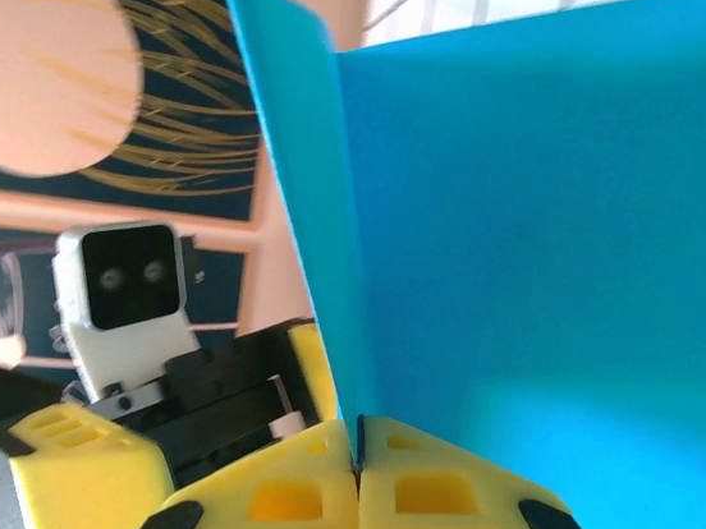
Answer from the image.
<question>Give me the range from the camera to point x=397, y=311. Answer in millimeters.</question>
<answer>146 mm.</answer>
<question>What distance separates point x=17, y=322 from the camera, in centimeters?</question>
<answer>62.3 cm.</answer>
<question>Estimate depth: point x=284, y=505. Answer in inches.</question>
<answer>2.9 in.</answer>
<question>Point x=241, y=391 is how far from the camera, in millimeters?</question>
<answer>232 mm.</answer>
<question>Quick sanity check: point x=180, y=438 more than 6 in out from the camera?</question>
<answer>Yes.</answer>
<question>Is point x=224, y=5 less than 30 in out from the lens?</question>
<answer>Yes.</answer>
